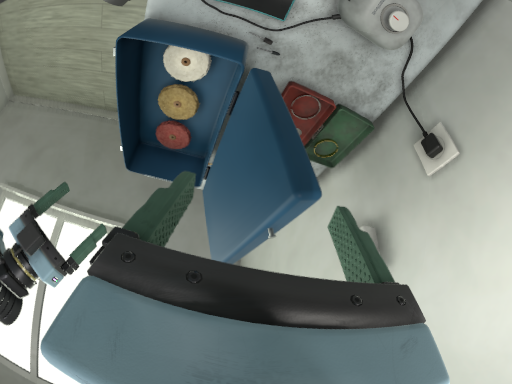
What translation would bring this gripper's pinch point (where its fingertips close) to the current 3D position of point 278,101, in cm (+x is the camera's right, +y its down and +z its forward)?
(2.2, -12.3, 11.2)

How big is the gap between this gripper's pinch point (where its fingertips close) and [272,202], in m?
0.087

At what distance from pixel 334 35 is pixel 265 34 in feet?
0.433

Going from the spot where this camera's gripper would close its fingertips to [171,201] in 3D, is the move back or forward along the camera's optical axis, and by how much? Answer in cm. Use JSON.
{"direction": "back", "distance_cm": 4.4}

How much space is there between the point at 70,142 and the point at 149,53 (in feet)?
4.842

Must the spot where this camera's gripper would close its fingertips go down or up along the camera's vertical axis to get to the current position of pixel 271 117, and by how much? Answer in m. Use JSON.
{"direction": "up", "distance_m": 0.093}

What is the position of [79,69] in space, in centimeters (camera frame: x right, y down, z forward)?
(-134.3, -93.2, 110.6)

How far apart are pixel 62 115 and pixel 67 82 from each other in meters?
0.289

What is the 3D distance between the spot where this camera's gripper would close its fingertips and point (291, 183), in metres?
0.062

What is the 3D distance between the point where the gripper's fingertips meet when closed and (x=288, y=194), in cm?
6.3

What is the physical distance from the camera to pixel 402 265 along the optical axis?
356mm

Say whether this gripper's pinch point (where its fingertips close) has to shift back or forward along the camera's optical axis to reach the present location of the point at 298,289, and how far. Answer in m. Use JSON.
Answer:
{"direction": "back", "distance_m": 0.092}

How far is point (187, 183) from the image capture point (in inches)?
5.10

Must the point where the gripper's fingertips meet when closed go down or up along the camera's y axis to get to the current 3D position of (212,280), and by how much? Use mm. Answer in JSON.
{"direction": "down", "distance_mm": 18}

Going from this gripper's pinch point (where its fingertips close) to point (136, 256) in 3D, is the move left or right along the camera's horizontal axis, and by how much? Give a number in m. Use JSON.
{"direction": "left", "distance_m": 0.042}

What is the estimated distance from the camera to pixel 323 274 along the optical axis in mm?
589

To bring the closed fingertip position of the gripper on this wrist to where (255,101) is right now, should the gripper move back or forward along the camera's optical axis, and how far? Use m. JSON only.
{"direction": "forward", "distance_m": 0.125}

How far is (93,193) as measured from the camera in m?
1.158

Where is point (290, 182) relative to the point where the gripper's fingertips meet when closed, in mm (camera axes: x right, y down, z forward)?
(26, -16, 55)

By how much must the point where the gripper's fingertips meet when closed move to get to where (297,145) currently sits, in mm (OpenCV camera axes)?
(38, -57, 79)
